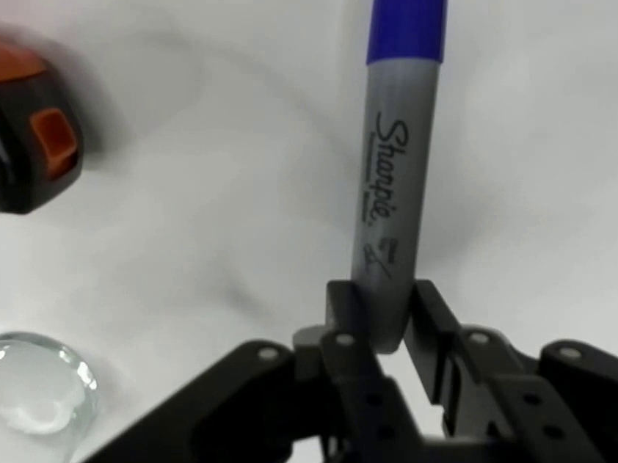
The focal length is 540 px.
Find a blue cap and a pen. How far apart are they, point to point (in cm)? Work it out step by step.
Blue cap: pixel (409, 16), depth ≈ 13.9 cm
Pen: pixel (405, 71), depth ≈ 14.1 cm
Gap in the image plane ≈ 1.3 cm
Depth gap = 14.1 - 13.9 = 0.2 cm
Straight-line distance = √(gap in the image plane² + depth gap²) = √(1.3² + 0.2²) = 1.3 cm
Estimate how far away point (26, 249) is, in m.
0.272
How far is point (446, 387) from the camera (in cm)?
13.4
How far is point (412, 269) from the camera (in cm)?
15.9
